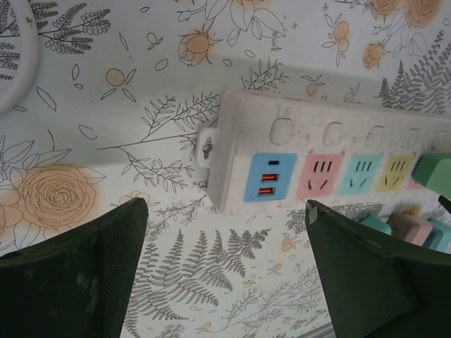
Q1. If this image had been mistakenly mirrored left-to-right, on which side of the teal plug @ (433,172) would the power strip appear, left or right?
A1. right

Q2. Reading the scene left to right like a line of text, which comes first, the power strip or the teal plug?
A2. the power strip

